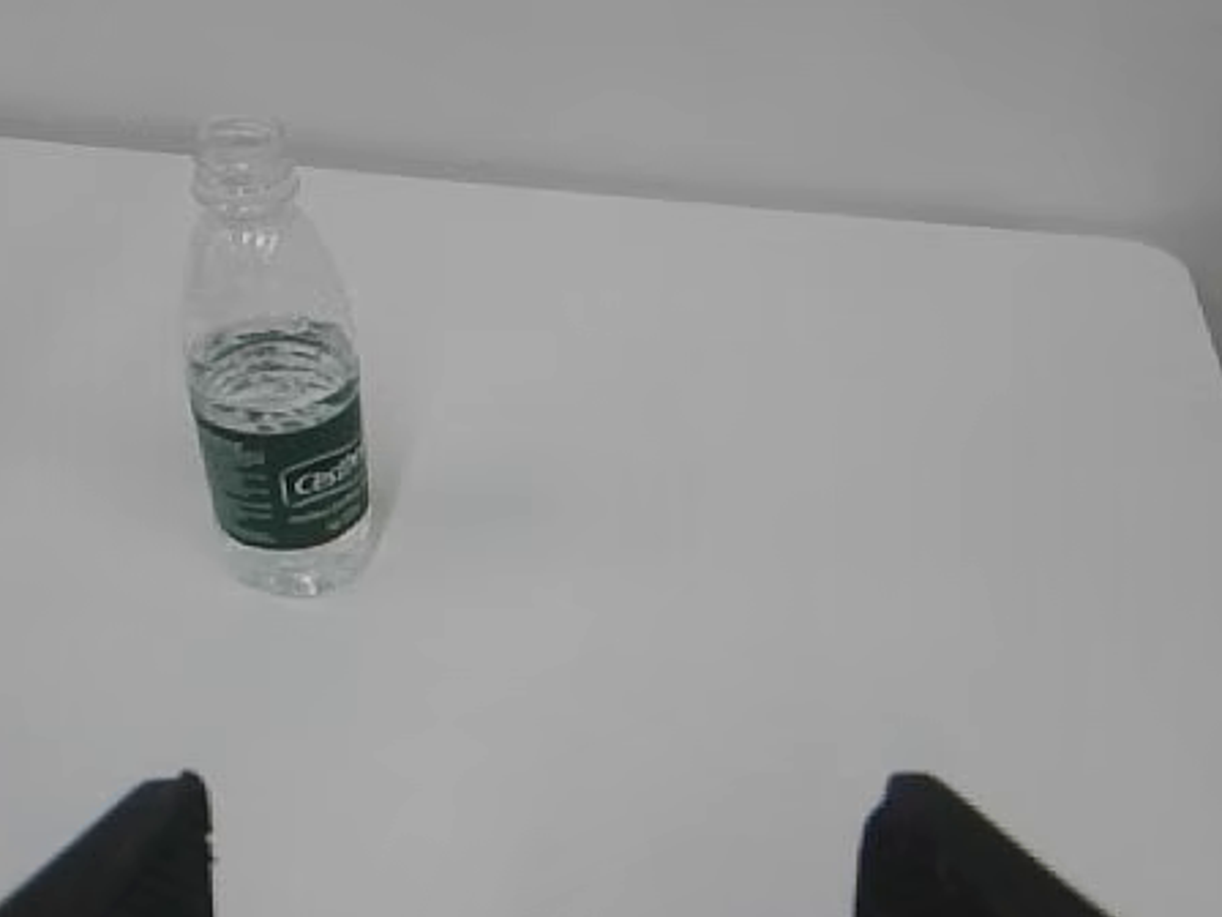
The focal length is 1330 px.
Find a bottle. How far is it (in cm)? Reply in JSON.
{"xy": [274, 377], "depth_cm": 45.0}
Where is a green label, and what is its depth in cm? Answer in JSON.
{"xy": [293, 487], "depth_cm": 47.2}
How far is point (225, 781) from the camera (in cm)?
45.2
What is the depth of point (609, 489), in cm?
56.1
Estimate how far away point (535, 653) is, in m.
0.495
